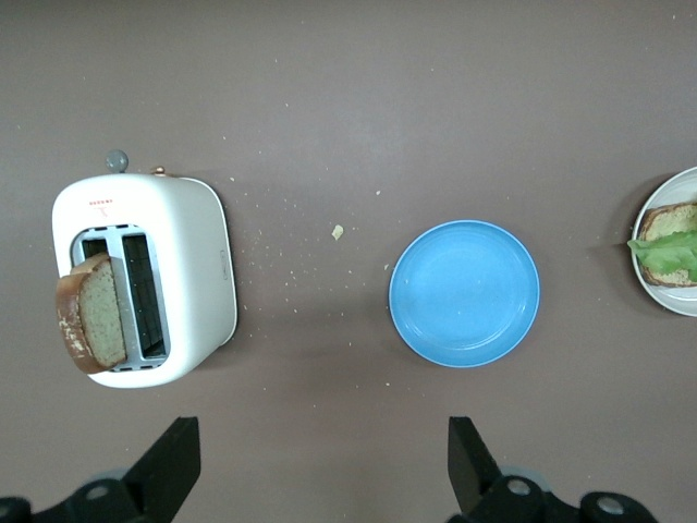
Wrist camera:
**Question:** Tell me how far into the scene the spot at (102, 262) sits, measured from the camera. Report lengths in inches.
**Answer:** 16.2 in from the camera.

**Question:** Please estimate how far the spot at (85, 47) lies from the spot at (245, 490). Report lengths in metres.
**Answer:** 0.653 m

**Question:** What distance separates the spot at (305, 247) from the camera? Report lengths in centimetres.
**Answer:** Roughly 57.5 cm from the viewpoint.

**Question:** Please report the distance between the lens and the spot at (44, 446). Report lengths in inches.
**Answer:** The spot at (44, 446) sits about 24.5 in away.

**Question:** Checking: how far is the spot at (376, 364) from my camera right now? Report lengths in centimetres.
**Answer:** Around 59.5 cm.

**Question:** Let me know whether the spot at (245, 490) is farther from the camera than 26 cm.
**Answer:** Yes

